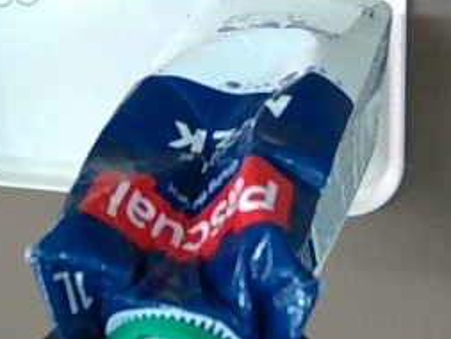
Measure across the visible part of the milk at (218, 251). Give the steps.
Actual size: about 5.2 cm
Edge pixels: (63, 210), (316, 277)
Apparent size = sqrt((316 - 63)^2 + (277 - 210)^2) = 262 px
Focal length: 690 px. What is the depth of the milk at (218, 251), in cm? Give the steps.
Depth = focal length * actual size / apparent size = 690 * 5.2 / 262 = 13.7 cm
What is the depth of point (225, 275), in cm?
13.3
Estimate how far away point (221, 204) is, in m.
0.145
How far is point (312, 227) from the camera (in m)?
0.141
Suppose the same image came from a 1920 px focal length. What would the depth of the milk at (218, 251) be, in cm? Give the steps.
Depth = focal length * actual size / apparent size = 1920 * 5.2 / 262 = 38.1 cm
